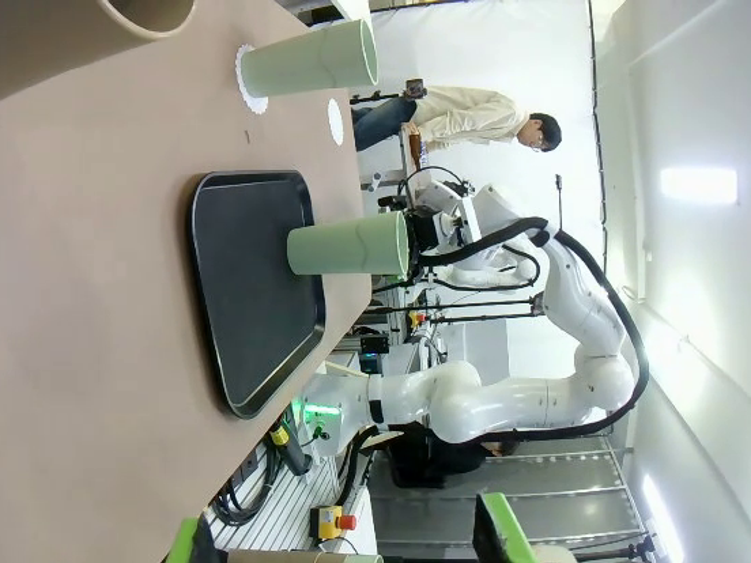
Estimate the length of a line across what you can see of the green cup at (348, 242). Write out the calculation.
Physical span ≈ 6.9 cm
Edge pixels: (348, 220), (348, 272)
Span in pixels = 272 - 220 = 52 px
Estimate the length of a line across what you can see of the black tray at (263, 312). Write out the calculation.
Physical span ≈ 26.4 cm
Edge pixels: (242, 171), (274, 392)
Span in pixels = √((274 - 242)² + (392 - 171)²) = 223 px
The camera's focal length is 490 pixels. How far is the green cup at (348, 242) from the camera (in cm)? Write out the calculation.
Distance from the camera = focal length · physical span / span in pixels = 490 · 6.9 / 52 = 65.0 cm
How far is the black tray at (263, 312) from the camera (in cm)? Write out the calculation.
Distance from the camera = focal length · physical span / span in pixels = 490 · 26.4 / 223 = 58.0 cm
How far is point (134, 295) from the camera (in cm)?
36.3
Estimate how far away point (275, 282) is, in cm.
63.7
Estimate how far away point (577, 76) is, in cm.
291.7
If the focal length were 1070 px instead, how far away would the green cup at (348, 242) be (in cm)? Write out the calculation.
Distance from the camera = focal length · physical span / span in pixels = 1070 · 6.9 / 52 = 142.0 cm
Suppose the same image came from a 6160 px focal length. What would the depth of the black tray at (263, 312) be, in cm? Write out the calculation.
Distance from the camera = focal length · physical span / span in pixels = 6160 · 26.4 / 223 = 729.3 cm
